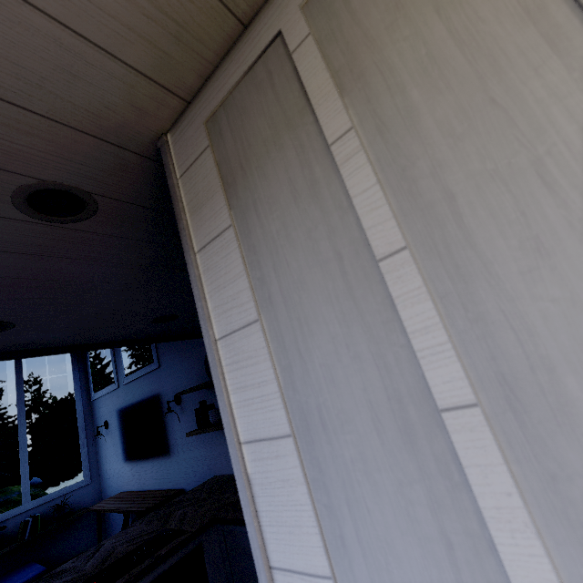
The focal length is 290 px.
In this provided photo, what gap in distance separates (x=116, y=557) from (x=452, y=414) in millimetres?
2763

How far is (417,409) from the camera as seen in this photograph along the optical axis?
1.33ft

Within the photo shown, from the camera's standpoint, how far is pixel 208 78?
0.70 m

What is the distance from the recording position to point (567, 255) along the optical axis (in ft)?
1.05

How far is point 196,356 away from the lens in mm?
3615

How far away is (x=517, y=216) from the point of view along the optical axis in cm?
35

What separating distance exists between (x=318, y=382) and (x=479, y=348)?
25cm

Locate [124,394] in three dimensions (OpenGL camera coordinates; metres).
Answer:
(-2.71, -1.67, -4.72)

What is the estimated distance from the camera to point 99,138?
763 mm

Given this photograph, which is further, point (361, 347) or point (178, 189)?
point (178, 189)

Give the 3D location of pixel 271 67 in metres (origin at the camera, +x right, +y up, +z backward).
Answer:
(-0.04, 0.45, -0.59)

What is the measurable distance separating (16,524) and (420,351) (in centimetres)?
658

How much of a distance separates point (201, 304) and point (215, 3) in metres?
0.61

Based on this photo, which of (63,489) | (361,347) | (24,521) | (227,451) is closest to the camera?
(361,347)

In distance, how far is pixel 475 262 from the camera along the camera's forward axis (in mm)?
371

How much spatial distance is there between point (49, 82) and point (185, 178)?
1.02ft

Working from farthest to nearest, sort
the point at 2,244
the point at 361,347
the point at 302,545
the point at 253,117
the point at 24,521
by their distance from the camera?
the point at 24,521, the point at 2,244, the point at 253,117, the point at 302,545, the point at 361,347

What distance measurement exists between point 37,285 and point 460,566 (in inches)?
67.9

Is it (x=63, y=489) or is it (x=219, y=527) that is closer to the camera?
(x=219, y=527)

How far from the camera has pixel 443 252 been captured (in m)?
0.39

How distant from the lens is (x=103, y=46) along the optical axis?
58 cm

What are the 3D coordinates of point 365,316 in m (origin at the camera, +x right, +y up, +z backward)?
(0.12, -0.04, -0.46)

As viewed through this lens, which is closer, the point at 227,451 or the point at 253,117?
the point at 253,117
